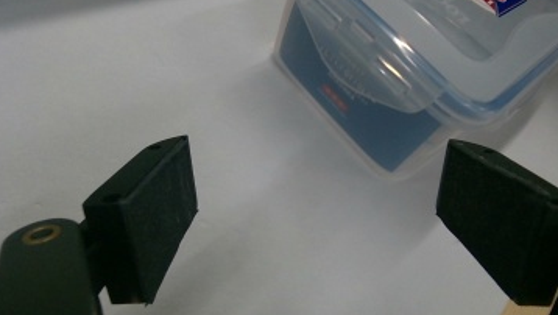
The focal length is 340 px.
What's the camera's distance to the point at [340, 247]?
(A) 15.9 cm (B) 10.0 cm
(A) 15.9 cm
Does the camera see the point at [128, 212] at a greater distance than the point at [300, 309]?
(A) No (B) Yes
(A) No
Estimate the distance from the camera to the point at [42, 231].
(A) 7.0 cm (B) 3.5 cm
(A) 7.0 cm
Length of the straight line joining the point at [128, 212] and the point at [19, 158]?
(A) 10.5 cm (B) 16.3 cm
(A) 10.5 cm
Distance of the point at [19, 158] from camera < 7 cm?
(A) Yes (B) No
(B) No
